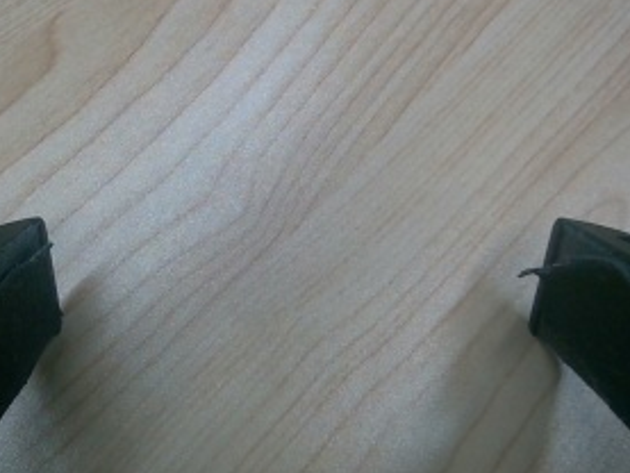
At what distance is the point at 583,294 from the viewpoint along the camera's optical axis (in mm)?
82

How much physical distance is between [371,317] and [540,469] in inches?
1.60

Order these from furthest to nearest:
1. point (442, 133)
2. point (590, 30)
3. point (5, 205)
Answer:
point (590, 30) > point (442, 133) > point (5, 205)

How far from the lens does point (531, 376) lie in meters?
0.102

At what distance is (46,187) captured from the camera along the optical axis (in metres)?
0.106

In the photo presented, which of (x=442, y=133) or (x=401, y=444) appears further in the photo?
(x=442, y=133)

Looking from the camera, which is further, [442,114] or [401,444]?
[442,114]

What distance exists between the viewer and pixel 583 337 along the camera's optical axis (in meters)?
0.083

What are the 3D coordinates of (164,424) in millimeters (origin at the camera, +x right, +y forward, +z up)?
(-28, 89, -35)

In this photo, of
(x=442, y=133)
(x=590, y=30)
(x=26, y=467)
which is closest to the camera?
(x=26, y=467)

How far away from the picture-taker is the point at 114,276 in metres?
0.099

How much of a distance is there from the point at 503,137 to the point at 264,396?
0.084 m

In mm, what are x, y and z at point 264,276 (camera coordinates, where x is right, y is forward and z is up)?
(-11, 104, -8)

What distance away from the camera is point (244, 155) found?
0.379 feet

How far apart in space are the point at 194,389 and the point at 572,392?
2.90 inches

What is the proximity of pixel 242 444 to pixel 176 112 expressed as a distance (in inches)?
3.05

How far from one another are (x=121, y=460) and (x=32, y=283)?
37mm

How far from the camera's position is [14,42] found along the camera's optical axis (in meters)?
0.122

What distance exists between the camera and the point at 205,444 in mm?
89

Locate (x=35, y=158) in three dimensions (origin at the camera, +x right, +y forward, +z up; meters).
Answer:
(-0.065, 0.109, 0.018)

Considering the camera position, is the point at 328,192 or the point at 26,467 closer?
the point at 26,467

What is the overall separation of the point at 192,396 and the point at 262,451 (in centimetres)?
1.7

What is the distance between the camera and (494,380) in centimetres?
10.1
